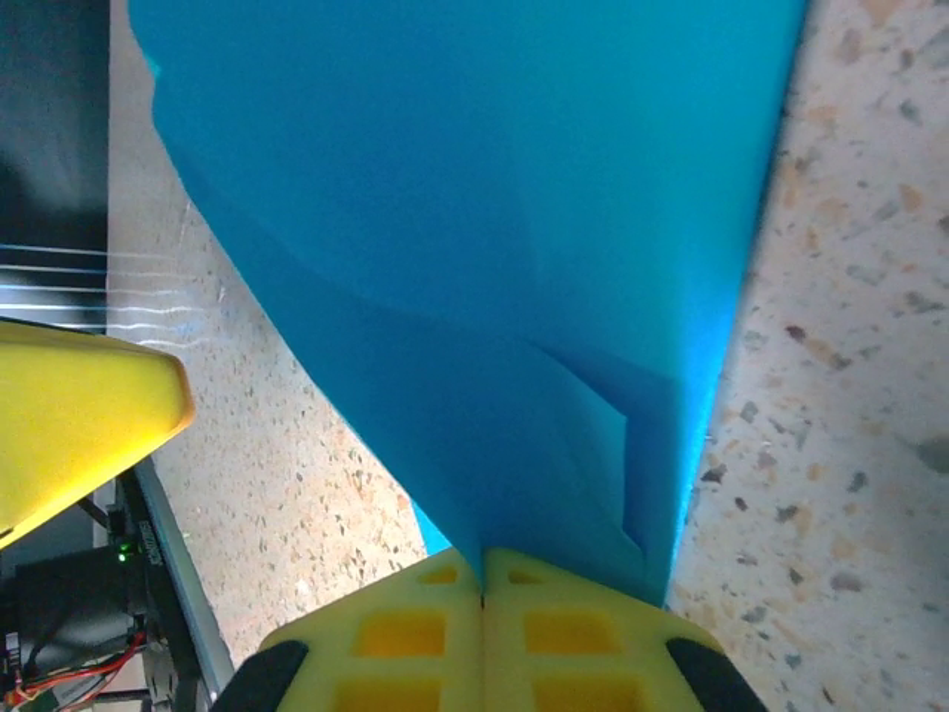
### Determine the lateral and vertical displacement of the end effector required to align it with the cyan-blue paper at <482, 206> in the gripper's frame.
left: 1 mm, up: 54 mm

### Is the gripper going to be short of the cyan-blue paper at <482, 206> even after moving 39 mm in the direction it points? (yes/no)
no

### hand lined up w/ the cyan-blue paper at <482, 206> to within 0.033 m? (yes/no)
no

